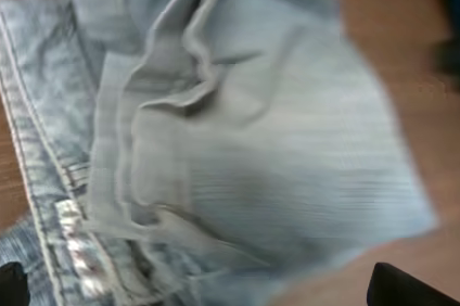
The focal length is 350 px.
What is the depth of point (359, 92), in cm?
23.7
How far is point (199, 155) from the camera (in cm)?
20.9
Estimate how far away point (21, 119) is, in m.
0.20
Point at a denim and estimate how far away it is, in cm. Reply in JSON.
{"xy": [218, 170], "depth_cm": 21.1}
